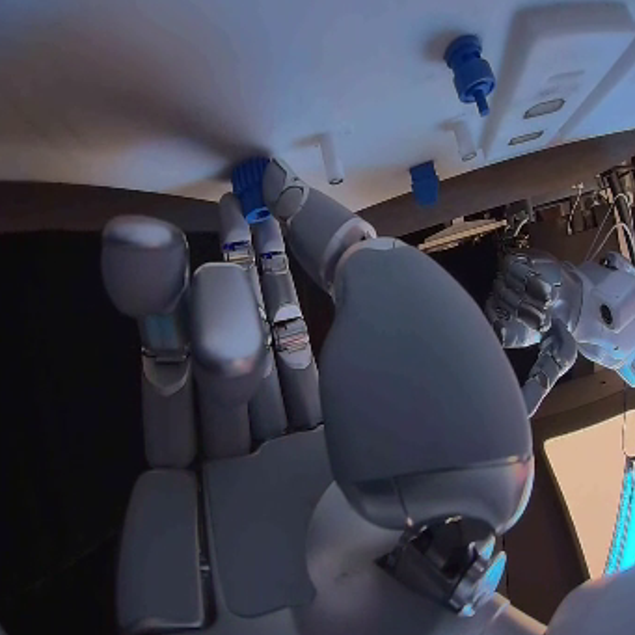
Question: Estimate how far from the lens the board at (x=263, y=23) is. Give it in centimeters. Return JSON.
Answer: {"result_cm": 4.1}

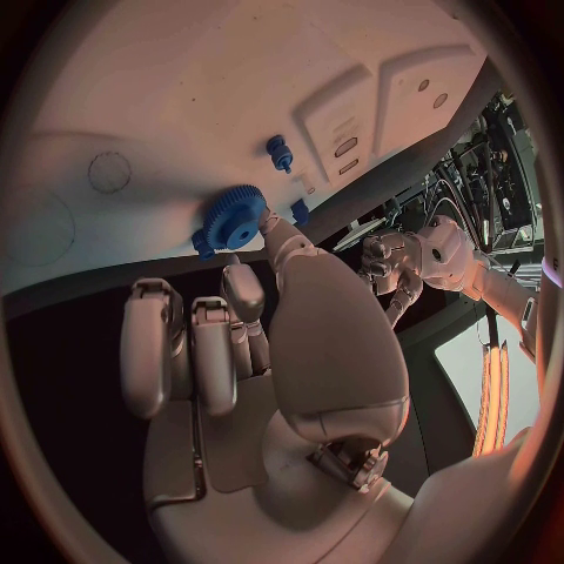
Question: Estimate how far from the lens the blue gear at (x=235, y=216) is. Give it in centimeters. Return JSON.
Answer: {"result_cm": 12.3}

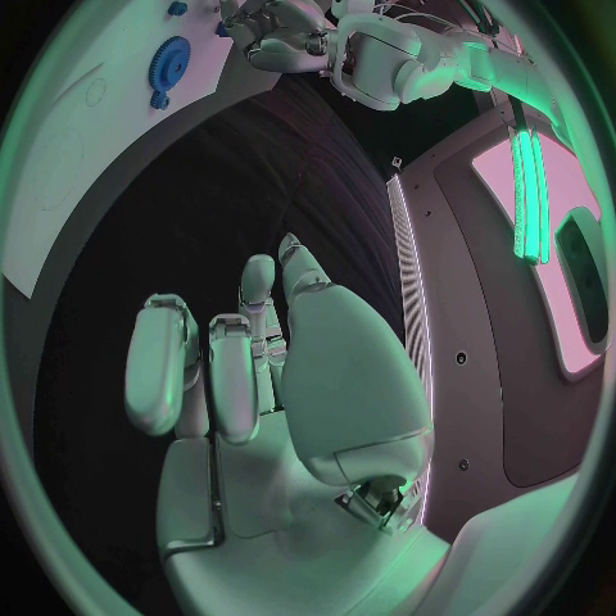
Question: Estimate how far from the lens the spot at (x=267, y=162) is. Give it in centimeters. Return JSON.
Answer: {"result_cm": 89.3}

